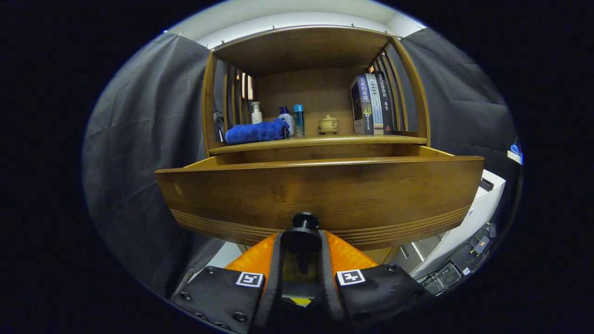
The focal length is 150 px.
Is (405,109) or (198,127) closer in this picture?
(405,109)

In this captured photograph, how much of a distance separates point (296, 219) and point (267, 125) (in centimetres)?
34.8

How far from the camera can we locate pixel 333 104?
0.589 m

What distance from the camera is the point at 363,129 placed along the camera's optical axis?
0.451 metres

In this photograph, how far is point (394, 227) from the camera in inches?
6.01

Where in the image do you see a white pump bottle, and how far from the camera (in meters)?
(255, 112), 0.574 meters

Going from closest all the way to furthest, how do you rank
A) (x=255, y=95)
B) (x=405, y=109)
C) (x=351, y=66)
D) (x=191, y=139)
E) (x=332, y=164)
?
(x=332, y=164) < (x=405, y=109) < (x=351, y=66) < (x=255, y=95) < (x=191, y=139)

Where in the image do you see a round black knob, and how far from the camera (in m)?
[302,236], 0.118 m

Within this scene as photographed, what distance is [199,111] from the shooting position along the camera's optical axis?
828 mm

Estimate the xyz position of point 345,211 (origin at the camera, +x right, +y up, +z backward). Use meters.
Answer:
(0.049, -0.055, -0.155)

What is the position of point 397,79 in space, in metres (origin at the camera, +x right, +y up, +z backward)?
(0.305, 0.322, -0.305)

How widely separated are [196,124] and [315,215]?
3.559 ft

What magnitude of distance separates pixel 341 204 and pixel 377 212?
0.154 ft

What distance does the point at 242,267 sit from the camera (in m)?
0.078

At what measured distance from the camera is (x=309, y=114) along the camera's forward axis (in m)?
0.622

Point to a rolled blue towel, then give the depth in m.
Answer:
[256,131], 0.396 m

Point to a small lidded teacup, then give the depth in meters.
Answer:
[329,124], 0.554 meters

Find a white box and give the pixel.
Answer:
(478,204)

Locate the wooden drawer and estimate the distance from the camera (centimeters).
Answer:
[319, 195], 15.2 centimeters

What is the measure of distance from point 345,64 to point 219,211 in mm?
715

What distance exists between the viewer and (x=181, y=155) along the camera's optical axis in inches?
27.73

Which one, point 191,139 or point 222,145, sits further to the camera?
point 191,139

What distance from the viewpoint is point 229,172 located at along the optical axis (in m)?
0.157
